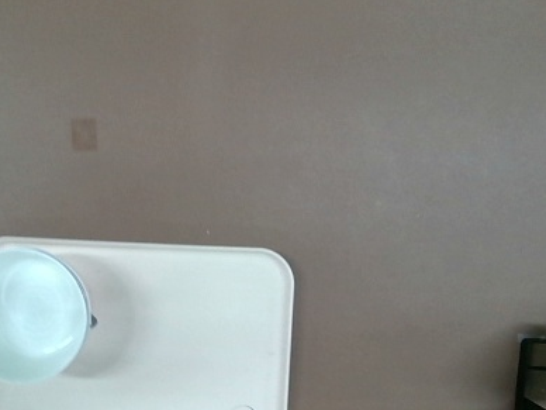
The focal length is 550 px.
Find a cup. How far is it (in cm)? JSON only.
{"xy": [20, 306], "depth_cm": 51.8}
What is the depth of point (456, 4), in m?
0.51
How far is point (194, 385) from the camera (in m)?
0.54
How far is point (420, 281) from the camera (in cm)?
53.0
